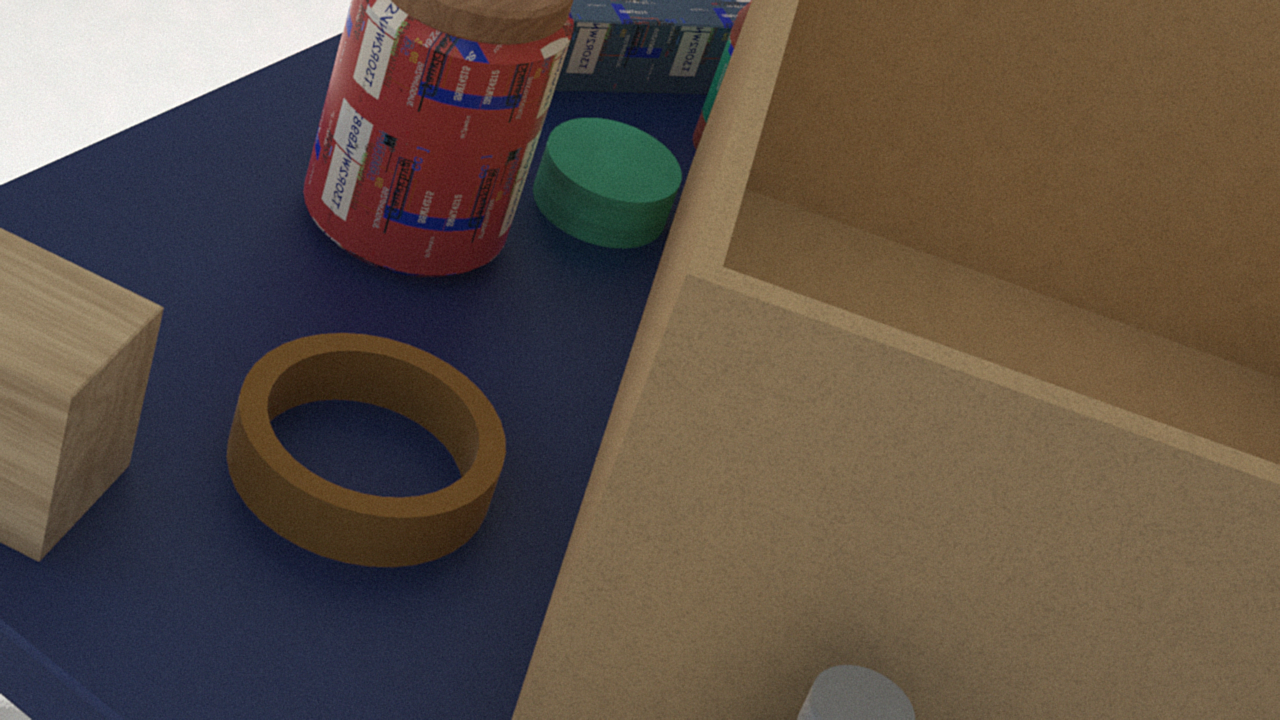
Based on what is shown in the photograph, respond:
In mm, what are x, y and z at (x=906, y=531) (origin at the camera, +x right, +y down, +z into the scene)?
(74, 48, 690)

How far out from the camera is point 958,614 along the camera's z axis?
0.704m

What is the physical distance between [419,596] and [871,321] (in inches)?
9.86

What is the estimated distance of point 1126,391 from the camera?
106.2cm

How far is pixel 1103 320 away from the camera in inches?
43.27

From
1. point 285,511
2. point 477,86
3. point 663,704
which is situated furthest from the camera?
point 477,86

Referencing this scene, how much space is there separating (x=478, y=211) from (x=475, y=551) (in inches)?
6.11

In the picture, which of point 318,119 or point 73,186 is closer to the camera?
point 73,186

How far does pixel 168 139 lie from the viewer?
1008 millimetres

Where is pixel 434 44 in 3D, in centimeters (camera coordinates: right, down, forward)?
(-7.5, -11.6, 91.4)

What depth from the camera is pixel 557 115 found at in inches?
43.48

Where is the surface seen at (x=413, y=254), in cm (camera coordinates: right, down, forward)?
(-8.8, -4.1, 97.1)

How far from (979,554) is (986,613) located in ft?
0.070

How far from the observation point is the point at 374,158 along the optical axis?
0.949 metres

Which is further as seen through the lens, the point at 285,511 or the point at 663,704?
the point at 285,511

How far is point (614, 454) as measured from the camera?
72.4cm

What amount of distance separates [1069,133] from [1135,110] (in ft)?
0.097

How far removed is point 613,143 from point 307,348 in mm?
212

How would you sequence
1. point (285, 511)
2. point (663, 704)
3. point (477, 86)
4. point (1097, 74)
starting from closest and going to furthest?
point (663, 704) < point (285, 511) < point (477, 86) < point (1097, 74)

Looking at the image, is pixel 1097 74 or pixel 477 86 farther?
pixel 1097 74

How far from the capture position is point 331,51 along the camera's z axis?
109.2cm

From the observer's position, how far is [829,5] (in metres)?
1.038

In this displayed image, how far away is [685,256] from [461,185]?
0.830ft
